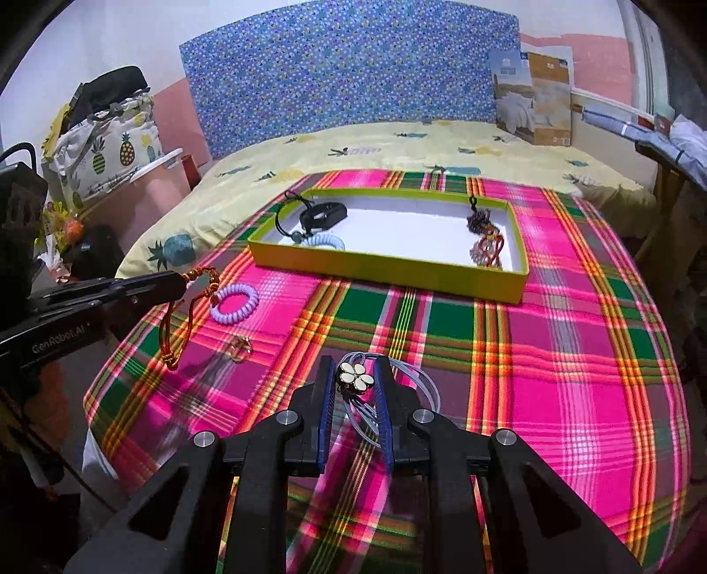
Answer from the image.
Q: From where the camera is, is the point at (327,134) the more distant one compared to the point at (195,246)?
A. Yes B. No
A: A
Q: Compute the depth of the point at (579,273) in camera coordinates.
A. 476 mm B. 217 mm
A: B
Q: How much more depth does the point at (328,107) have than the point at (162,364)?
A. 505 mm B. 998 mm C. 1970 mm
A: B
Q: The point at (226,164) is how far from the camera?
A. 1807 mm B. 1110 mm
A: B
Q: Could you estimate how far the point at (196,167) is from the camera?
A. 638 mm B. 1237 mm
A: B
